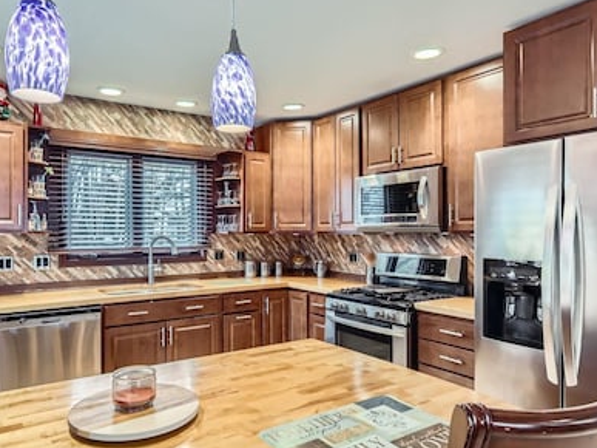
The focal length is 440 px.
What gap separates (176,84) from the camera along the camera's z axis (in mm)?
3181

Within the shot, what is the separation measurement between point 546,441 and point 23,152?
10.7 feet

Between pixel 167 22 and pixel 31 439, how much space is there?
6.48 ft

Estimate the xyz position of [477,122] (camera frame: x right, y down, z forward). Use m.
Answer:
(1.10, -0.62, 2.86)

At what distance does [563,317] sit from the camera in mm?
1889

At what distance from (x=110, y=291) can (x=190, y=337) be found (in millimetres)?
717

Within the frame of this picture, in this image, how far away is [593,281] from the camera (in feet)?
6.09

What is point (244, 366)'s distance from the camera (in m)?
1.49

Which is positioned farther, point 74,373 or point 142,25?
point 74,373

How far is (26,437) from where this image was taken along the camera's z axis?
95 centimetres

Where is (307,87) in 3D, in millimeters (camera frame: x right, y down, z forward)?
(54, -1009, 3328)

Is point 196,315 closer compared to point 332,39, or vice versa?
point 332,39

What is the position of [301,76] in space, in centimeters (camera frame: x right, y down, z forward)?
(1, -101, 309)

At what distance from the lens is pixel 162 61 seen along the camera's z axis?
8.99 feet

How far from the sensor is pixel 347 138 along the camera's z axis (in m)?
3.82

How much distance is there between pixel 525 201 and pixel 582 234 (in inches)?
11.2

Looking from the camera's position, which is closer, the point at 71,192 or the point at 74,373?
the point at 74,373

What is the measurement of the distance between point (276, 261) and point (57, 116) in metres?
2.40

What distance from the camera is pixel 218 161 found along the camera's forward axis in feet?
14.0

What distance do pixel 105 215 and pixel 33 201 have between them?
1.92 feet

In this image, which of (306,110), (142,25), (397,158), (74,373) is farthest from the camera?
(306,110)

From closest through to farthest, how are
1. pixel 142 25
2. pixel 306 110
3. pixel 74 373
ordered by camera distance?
pixel 142 25
pixel 74 373
pixel 306 110

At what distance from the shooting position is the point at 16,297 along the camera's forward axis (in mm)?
2988
